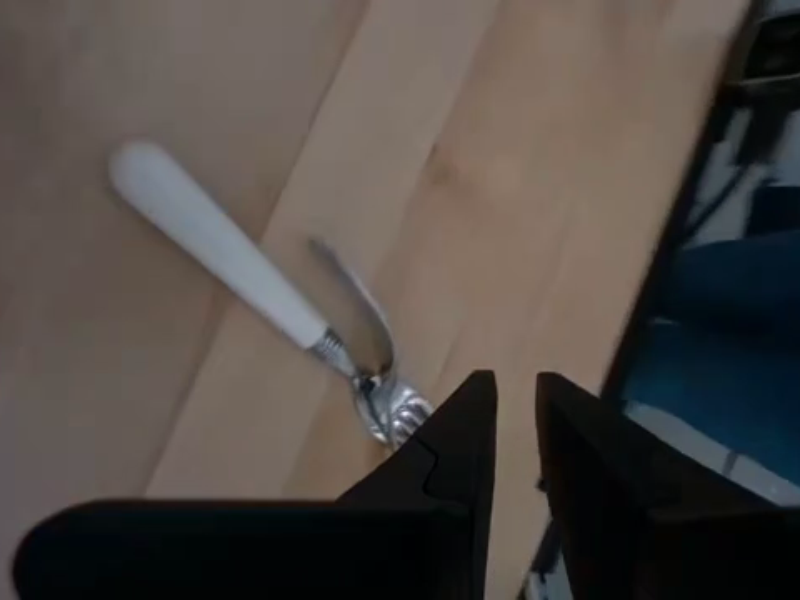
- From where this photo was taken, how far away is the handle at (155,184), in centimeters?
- 16.5 cm
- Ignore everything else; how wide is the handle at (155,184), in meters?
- 0.016 m
